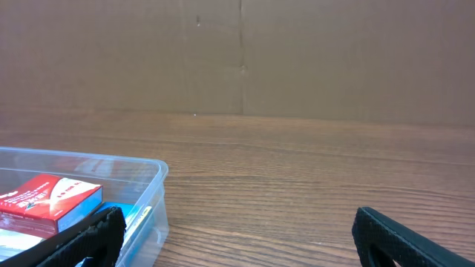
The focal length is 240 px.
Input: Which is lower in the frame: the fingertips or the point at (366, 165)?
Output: the fingertips
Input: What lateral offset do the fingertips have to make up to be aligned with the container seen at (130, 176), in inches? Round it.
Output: left by 5 inches
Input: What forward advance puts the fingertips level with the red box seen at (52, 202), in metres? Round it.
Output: about 0.13 metres
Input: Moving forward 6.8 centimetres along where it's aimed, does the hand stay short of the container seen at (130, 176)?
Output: yes
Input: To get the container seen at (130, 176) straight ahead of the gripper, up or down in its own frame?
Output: down
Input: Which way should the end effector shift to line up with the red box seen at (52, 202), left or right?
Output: left
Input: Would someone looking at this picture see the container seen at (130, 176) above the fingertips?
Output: yes
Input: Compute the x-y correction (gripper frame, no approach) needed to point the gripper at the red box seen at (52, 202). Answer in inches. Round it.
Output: left by 8 inches and down by 4 inches
